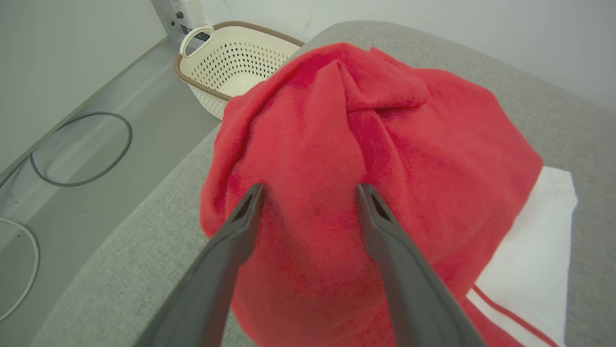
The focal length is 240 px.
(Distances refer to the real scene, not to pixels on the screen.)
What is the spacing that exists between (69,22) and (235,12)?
0.364 m

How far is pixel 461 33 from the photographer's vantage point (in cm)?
33.1

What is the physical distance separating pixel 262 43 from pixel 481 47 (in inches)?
16.69

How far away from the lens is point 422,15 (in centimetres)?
34.0

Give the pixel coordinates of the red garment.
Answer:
[385,135]

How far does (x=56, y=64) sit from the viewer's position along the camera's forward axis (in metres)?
0.485

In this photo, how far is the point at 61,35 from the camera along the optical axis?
474 millimetres

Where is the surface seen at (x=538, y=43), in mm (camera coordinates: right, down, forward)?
(311, -165, 292)

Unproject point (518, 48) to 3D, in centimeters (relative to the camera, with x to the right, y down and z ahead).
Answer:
(29.5, -16.5, 30.9)

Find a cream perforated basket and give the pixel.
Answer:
[236, 68]

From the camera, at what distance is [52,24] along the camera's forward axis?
0.450m

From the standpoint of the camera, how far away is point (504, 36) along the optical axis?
1.008 feet

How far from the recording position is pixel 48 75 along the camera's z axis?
1.571 feet

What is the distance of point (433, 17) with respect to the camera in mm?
335
